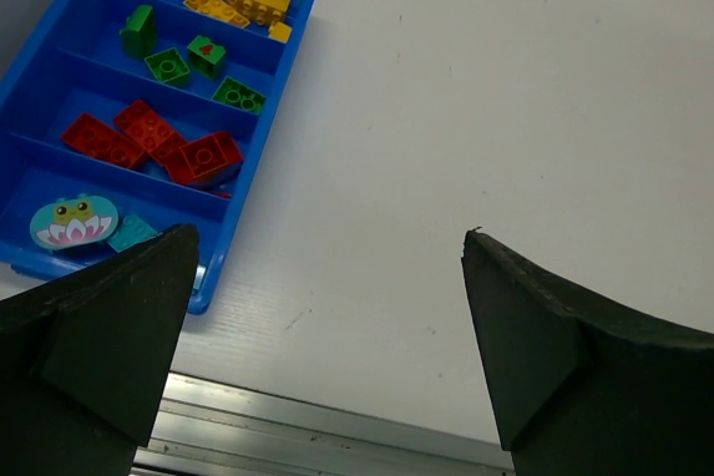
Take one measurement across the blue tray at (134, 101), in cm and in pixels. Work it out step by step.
Physical size ≈ 19.4 cm
Edges: (16, 61), (262, 146)
Size in pixels = √((262 - 16)² + (146 - 61)²) = 260 px
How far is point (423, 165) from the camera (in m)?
0.520
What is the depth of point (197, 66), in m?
0.482
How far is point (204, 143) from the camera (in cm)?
42.7
